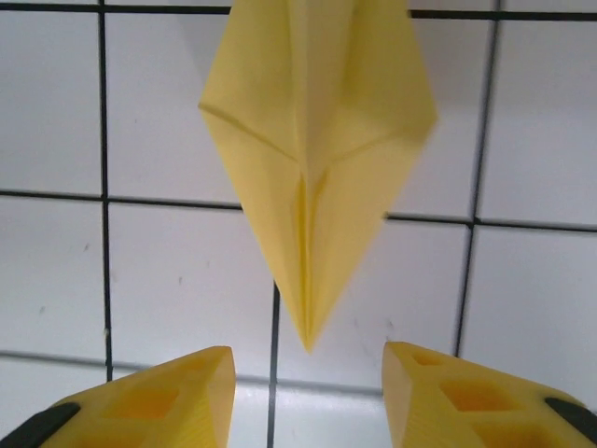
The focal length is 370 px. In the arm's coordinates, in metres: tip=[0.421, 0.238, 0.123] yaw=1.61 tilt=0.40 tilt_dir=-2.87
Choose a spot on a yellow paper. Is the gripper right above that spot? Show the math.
Yellow paper: pixel (318, 109)
Where the gripper would land: (322, 280)
Offset right in the picture ≈ 0.000 m
Offset up in the picture ≈ 0.083 m
Picture right, in the arm's axes = (cos(yaw), sin(yaw)) = (cos(1.61), sin(1.61)) = (-0.039, 0.999)
Picture up, in the arm's axes = (-sin(yaw), cos(yaw)) = (-0.999, -0.039)
Move = offset right * picture right + offset up * picture up = 0.000 * (-0.039, 0.999) + 0.083 * (-0.999, -0.039) = (-0.083, -0.003) m
Goal = tip + move = (0.421, 0.238) + (-0.083, -0.003) = (0.338, 0.235) m
Distance to move = sqrt((-0.083)^2 + (-0.003)^2) = 0.083 m
Lined up (within 0.02 m)? 0.083 >= 0.02, so no
